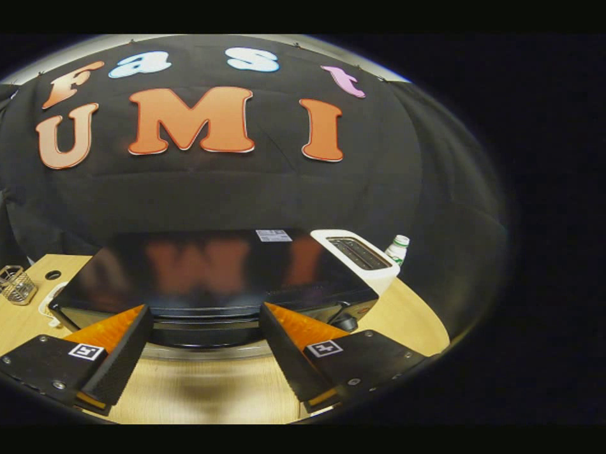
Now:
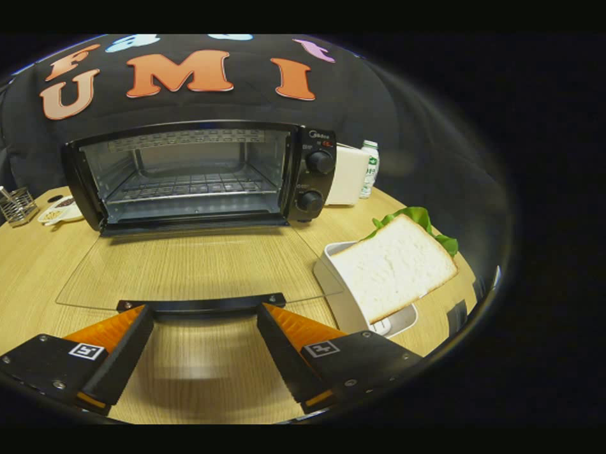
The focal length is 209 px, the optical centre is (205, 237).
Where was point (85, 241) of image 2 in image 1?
hidden
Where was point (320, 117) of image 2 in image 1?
[345, 183]
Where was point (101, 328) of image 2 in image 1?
on the gripper
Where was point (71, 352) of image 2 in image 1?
on the gripper
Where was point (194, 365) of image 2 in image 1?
out of view
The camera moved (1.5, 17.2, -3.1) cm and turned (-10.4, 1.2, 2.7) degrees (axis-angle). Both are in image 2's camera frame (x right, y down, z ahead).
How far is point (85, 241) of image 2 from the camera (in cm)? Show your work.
Match in image 1: hidden, so can't triangulate
Depth by eye ~ 32.4 cm
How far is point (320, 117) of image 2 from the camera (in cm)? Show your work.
Match in image 1: (345, 183)
Lens distortion: too large to triangulate
Depth by eye ~ 51.4 cm
